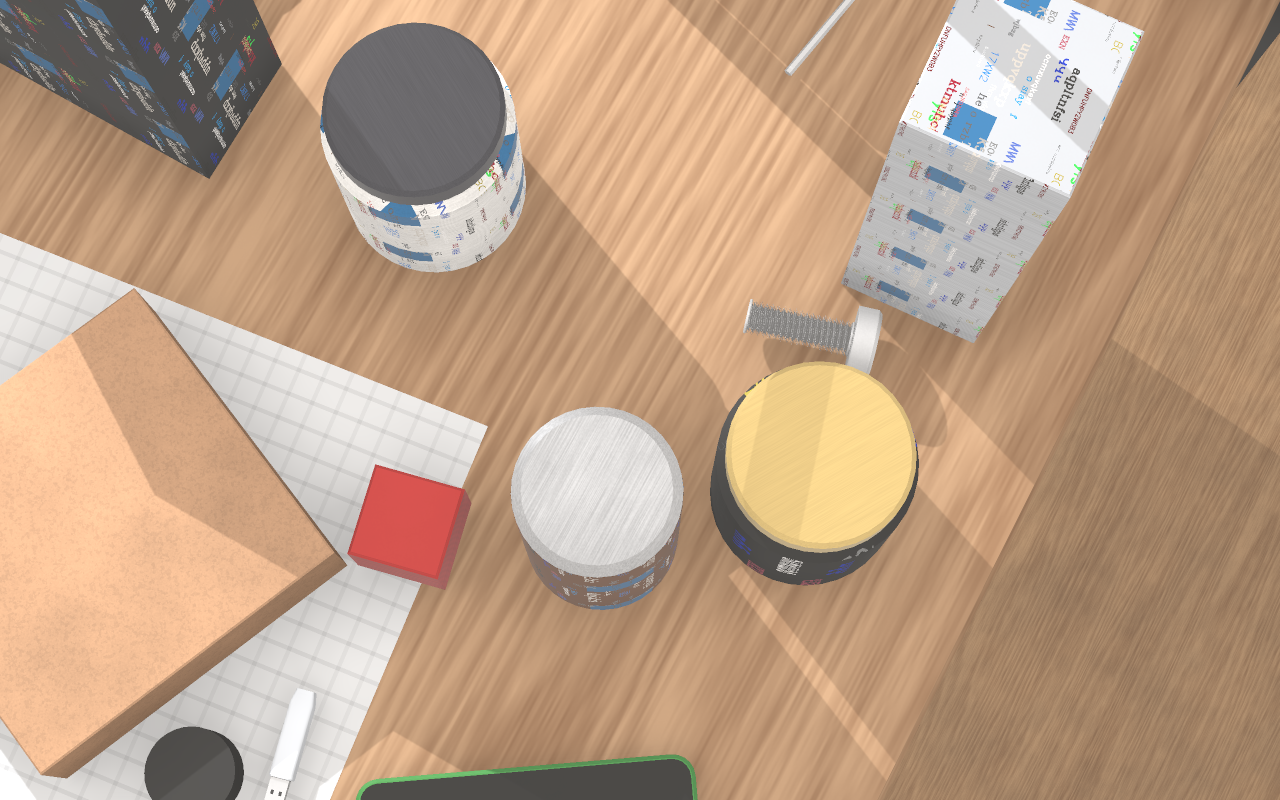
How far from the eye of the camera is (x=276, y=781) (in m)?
0.917

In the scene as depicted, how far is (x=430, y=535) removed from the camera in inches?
35.71

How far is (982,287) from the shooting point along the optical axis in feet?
2.903

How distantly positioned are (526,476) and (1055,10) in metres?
0.260

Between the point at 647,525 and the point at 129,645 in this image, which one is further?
the point at 129,645

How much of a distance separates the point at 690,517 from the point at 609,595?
77 millimetres

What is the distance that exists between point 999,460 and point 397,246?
278 millimetres

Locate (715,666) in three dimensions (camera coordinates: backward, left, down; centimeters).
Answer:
(-93.6, -3.2, 11.5)

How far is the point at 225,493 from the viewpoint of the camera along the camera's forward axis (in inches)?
35.69

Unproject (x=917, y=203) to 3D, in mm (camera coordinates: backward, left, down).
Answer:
(-825, -105, -74)

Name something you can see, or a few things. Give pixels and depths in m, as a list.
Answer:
- bolt (822, 331): 0.945 m
- block (410, 527): 0.908 m

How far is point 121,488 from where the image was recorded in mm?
907

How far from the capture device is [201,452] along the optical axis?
2.986ft

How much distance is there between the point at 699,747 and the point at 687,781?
0.018 m

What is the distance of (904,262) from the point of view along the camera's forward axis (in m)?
0.900

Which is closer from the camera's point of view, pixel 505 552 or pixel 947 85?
pixel 947 85

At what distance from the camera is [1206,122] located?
0.986 metres

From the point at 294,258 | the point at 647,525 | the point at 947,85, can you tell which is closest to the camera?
the point at 947,85
